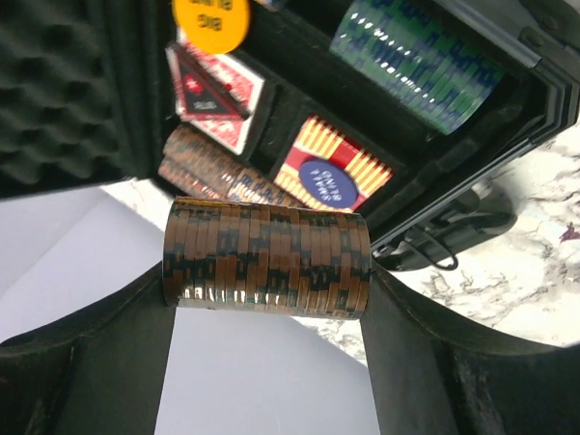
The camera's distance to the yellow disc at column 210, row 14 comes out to 221 mm.
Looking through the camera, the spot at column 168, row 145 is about 331 mm away.
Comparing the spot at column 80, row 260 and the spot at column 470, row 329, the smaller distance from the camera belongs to the spot at column 470, row 329.
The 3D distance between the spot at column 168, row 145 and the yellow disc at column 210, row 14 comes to 137 mm.
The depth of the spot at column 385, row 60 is 161 mm.
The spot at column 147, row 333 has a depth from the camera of 105 mm.
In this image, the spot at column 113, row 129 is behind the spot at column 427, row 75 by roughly 182 mm.
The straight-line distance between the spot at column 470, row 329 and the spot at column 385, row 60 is 123 mm.
